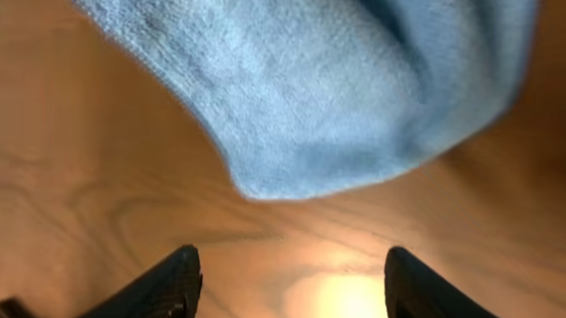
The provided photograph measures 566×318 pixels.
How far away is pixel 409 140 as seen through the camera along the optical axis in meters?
0.166

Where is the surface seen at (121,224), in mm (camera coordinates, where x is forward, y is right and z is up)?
(321, -160, -66)

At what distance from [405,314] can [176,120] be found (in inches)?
9.80

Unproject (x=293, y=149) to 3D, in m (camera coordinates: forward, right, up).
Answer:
(0.203, 0.007, 0.006)

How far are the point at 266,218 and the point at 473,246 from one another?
12.5 cm

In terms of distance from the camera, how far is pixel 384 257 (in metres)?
0.176

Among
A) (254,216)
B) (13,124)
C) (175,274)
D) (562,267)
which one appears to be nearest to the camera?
(175,274)

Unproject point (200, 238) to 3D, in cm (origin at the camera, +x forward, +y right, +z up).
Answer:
(25.8, -6.5, -6.4)

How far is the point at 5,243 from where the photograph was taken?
19.48 inches

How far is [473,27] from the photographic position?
145mm

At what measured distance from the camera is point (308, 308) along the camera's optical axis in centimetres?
20.1

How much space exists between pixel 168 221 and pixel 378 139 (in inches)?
7.74

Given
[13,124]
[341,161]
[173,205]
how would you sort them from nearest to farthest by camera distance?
1. [341,161]
2. [173,205]
3. [13,124]

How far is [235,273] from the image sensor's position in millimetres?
235

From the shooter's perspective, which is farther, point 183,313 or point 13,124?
point 13,124

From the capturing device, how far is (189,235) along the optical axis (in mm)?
264

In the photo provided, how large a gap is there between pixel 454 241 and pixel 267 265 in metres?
0.118

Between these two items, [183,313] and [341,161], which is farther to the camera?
[341,161]

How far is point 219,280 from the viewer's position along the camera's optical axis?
243 millimetres

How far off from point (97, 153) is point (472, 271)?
0.366 meters

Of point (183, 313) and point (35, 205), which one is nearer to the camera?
point (183, 313)

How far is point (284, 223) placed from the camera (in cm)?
21.4

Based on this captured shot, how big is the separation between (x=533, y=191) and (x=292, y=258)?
5.36 inches
